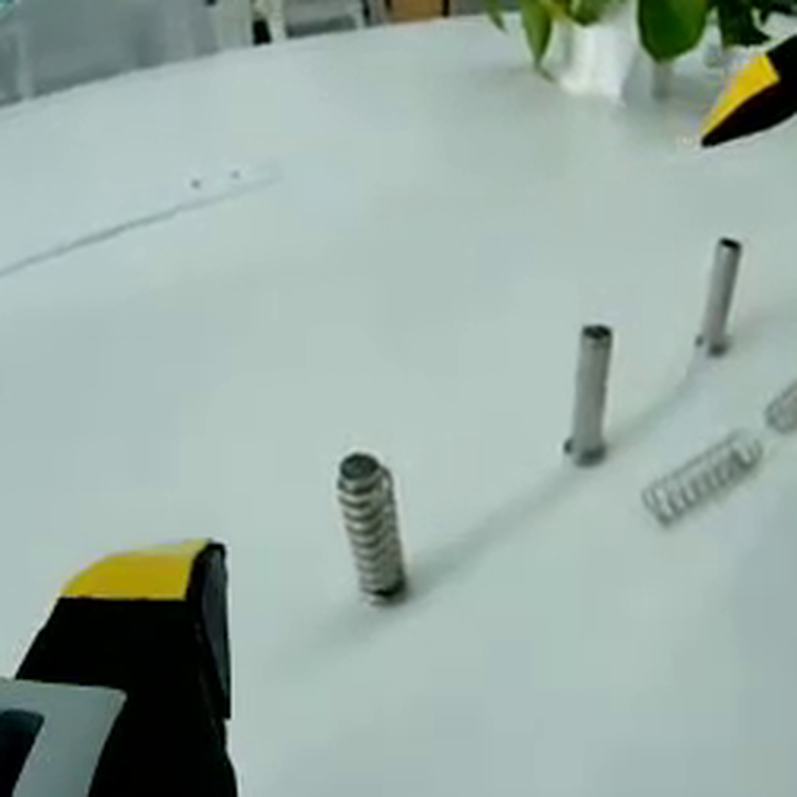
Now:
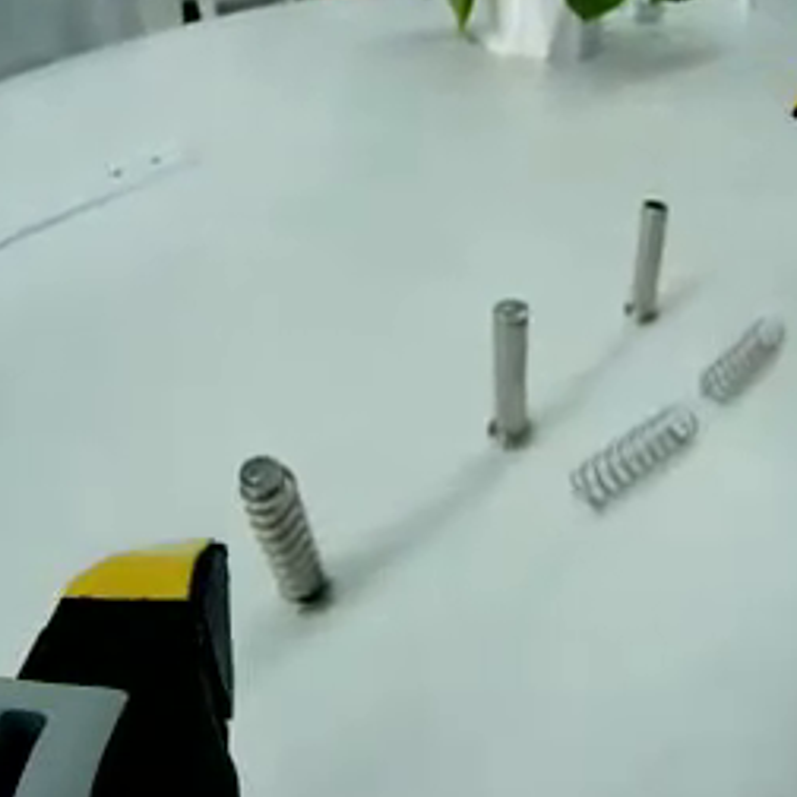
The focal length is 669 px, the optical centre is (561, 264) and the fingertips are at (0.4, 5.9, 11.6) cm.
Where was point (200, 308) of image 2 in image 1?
[281, 317]
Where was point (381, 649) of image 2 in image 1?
[444, 648]
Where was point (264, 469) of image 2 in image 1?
[362, 465]
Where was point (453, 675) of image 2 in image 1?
[518, 671]
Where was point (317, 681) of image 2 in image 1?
[379, 676]
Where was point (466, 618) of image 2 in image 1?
[534, 619]
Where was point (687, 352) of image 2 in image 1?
[755, 384]
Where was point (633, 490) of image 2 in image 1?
[699, 509]
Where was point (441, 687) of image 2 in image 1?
[504, 683]
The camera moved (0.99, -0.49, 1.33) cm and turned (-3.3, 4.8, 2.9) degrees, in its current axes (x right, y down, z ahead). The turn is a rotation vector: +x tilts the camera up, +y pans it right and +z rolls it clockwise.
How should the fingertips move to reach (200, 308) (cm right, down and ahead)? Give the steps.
In image 1: (281, 317)
Lens distortion: too large to triangulate
Depth: about 30.0 cm
Right of the camera: about -18.0 cm
Down from the camera: about 2.2 cm
From the fingertips = (right, down, depth) - fingertips = (-18.0, 2.2, 30.0) - (0.4, 5.9, 11.6) = (-18.4, -3.7, 18.4) cm
Between the fingers? no
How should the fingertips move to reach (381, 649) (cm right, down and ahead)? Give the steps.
In image 1: (444, 648)
Lens distortion: too large to triangulate
Depth: about 16.6 cm
Right of the camera: about -5.2 cm
Down from the camera: about 11.2 cm
From the fingertips = (right, down, depth) - fingertips = (-5.2, 11.2, 16.6) - (0.4, 5.9, 11.6) = (-5.6, 5.3, 5.0) cm
Between the fingers? no
